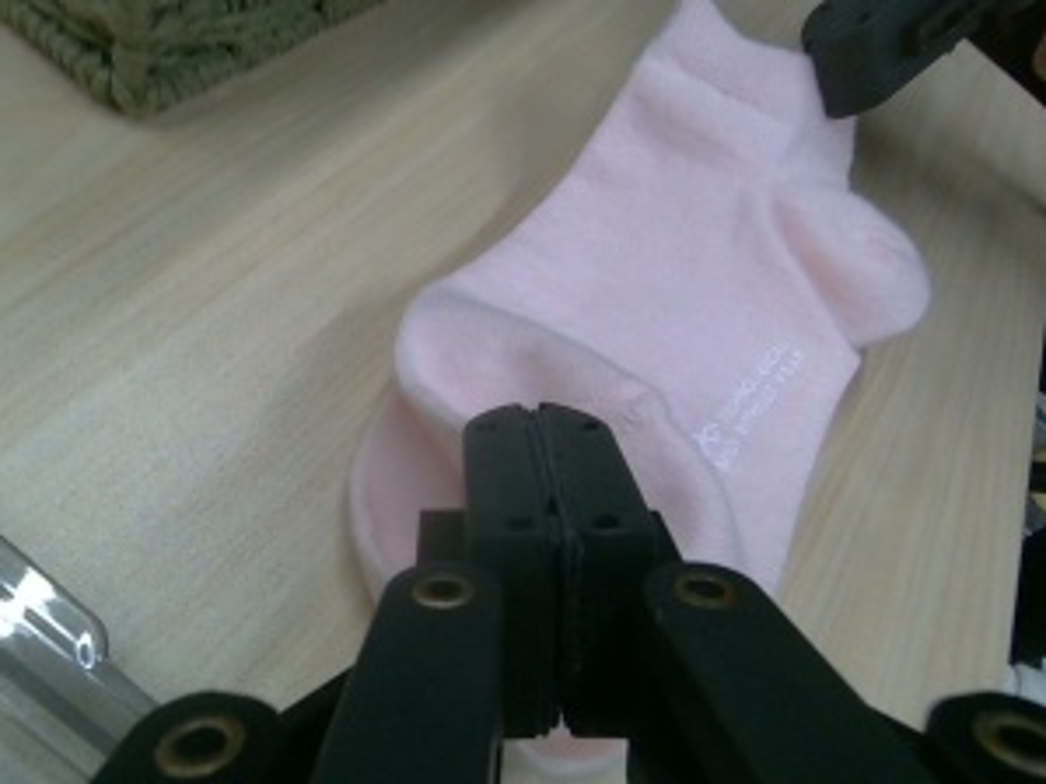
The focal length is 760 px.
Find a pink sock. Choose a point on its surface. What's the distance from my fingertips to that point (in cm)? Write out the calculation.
Where the fingertips would meet: at (524, 470), depth ~ 11.4 cm
Pink sock: at (694, 264), depth ~ 17.2 cm
Forward = object depth - fingertip depth = 17.2 - 11.4 = 5.8 cm
Right of the fingertips ~ 4.4 cm
Down from the fingertips ~ -4.3 cm
Straight-line distance = sqrt(forward**2 + right**2 + down**2) = sqrt(5.8**2 + 4.4**2 + (-4.3)**2) = 8.5 cm
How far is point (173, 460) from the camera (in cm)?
12.5
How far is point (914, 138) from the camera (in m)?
0.298
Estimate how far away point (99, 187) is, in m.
0.143
